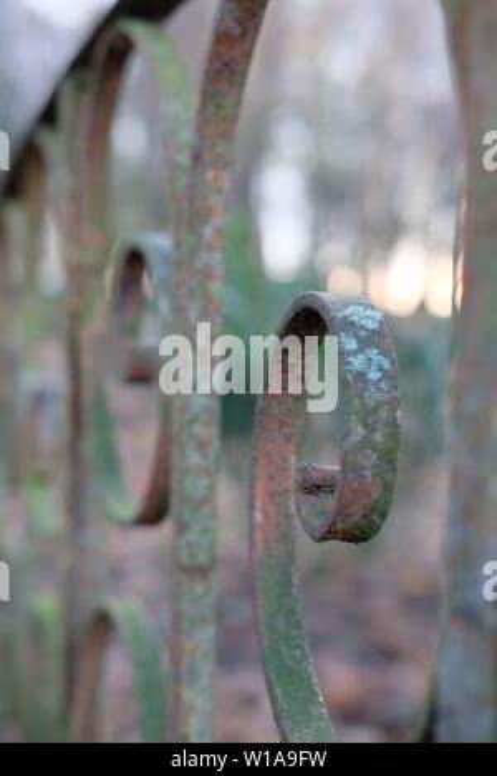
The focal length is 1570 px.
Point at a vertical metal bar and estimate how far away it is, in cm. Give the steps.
Pixel: (75, 396)
Endpoints: (70, 704), (75, 73)
Size in pixels = √((75 − 70)² + (704 − 73)²) = 631 px
Actual size ≈ 32.7 cm
Distance = focal length × actual size / size in pixels = 1570 × 32.7 / 631 = 81.4 cm
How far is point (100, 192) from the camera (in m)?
0.773
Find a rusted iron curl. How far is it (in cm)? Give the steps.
Pixel: (318, 492)
Endpoints: (282, 737), (352, 300)
Size in pixels = √((352 − 282)² + (737 − 300)²) = 443 px
Actual size ≈ 14.0 cm
Distance = focal length × actual size / size in pixels = 1570 × 14.0 / 443 = 49.6 cm
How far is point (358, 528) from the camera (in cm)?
47.1
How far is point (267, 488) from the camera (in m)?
0.539
